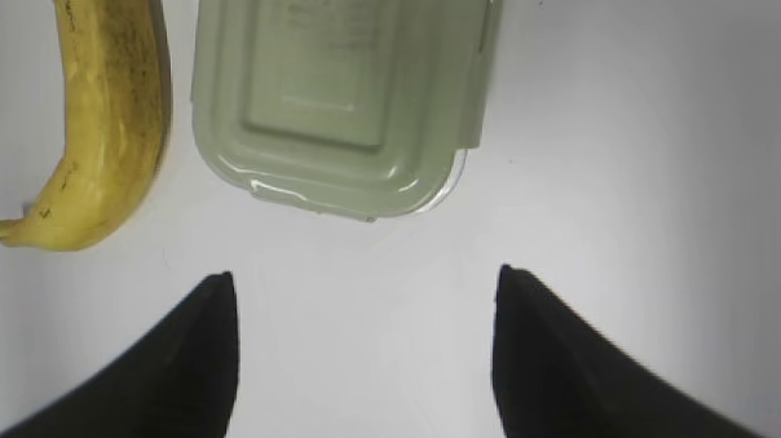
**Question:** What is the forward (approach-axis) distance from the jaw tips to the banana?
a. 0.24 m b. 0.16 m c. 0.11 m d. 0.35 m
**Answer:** b

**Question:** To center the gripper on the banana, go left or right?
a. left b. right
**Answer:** a

